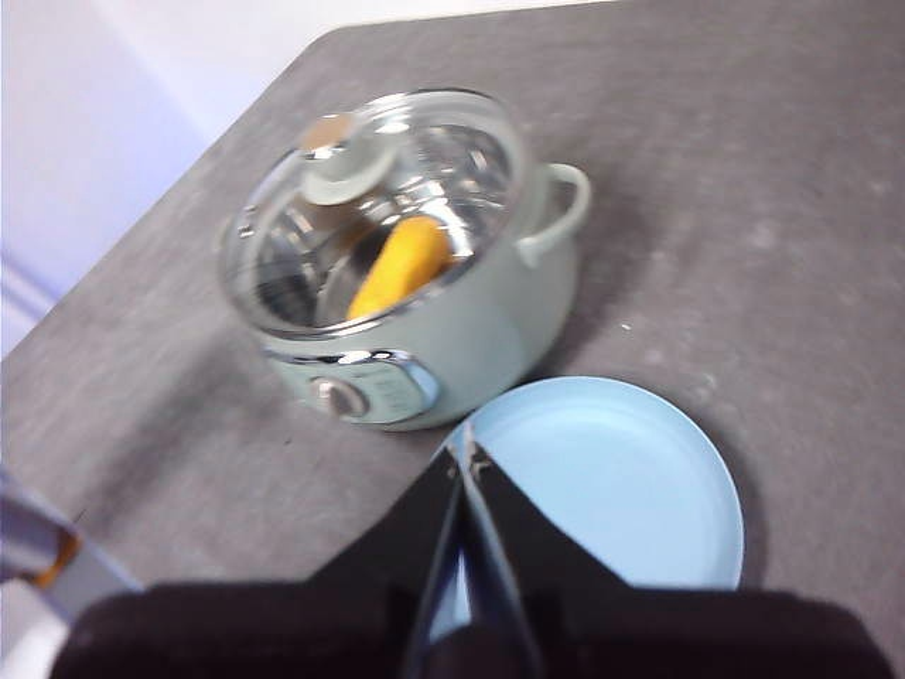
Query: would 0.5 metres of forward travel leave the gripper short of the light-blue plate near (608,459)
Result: no
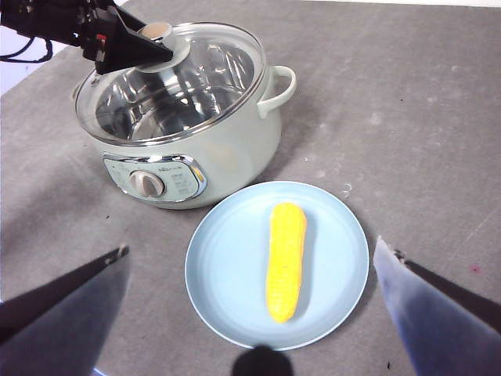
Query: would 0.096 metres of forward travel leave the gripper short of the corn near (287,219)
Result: yes
